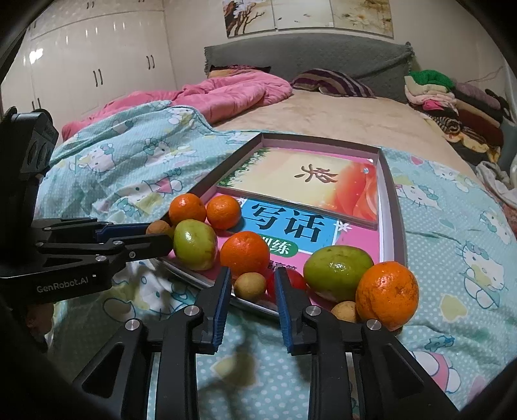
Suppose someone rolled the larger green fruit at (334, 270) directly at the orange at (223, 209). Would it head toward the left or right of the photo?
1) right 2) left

2)

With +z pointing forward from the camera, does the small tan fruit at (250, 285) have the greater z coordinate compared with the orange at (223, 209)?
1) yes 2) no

2)

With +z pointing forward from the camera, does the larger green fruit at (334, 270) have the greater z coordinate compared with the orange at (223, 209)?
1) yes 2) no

2)

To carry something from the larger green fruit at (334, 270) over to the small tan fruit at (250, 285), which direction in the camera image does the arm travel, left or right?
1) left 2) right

1)

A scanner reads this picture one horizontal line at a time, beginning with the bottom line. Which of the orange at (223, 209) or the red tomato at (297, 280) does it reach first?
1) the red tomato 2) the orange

1)

